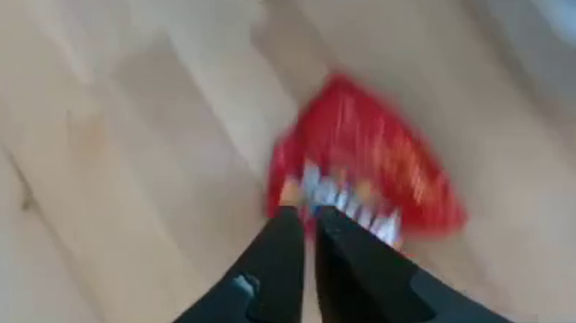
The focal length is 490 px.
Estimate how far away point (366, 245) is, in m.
0.085
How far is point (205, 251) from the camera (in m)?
0.211
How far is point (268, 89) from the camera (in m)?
0.212
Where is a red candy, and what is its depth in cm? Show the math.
Position in the image: (361, 176)
Endpoints: (289, 129), (421, 237)
Size in the image = sqrt((421 - 289)^2 + (237 - 129)^2) = 171 px
Real size ≈ 7.0 cm
Distance from the camera = focal length * real size / size in the image = 490 * 7.0 / 171 = 20.1 cm
